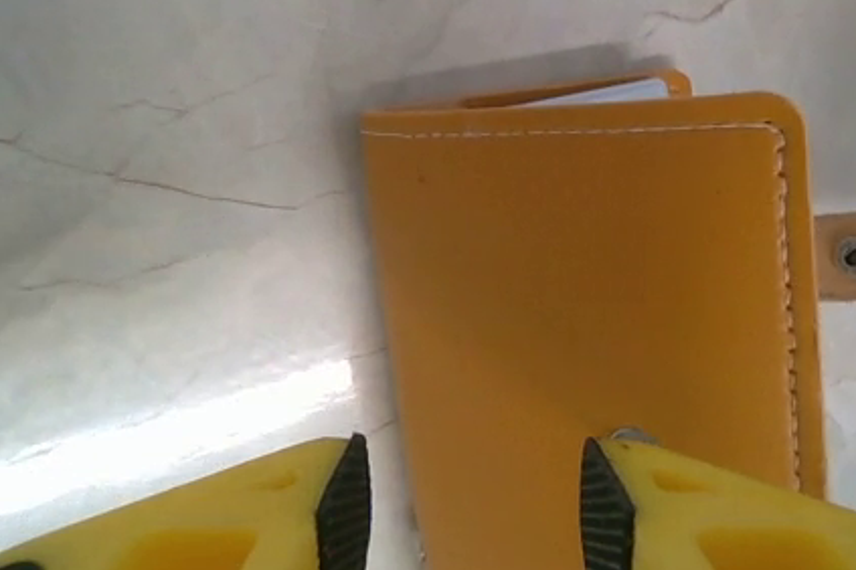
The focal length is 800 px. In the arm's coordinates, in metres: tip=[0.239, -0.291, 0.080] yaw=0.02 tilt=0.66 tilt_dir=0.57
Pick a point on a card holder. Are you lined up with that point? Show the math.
Card holder: pixel (595, 267)
Spot straight below the gripper: (284, 339)
Error right in the image: about 0.029 m
Error up in the image: about 0.018 m
Image right, in the arm's axes = (cos(yaw), sin(yaw)) = (cos(0.02), sin(0.02)) = (1.000, 0.020)
Image up, in the arm's axes = (-sin(yaw), cos(yaw)) = (-0.020, 1.000)
Move = error right * image right + error up * image up = 0.029 * (1.000, 0.020) + 0.018 * (-0.020, 1.000) = (0.029, 0.019) m
New position = tip + move = (0.239, -0.291) + (0.029, 0.019) = (0.268, -0.272) m
Length of the move = sqrt(0.029^2 + 0.019^2) = 0.035 m
Lined up (within 0.02 m)? 0.035 >= 0.02, so no
